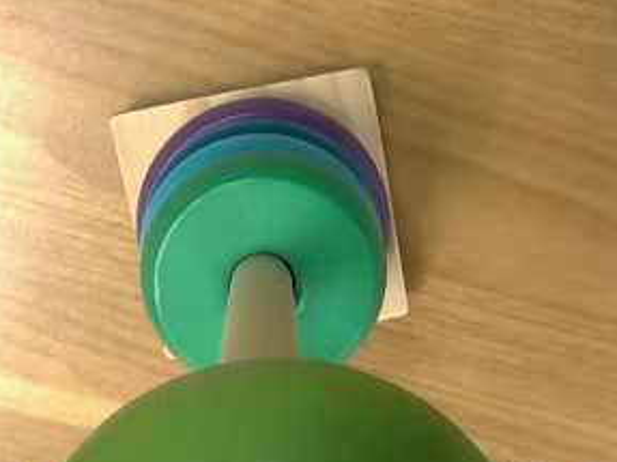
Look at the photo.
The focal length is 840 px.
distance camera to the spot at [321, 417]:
3.2 inches
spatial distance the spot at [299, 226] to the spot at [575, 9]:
5.8 inches
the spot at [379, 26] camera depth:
10.9 inches
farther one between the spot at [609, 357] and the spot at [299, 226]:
The spot at [609, 357]
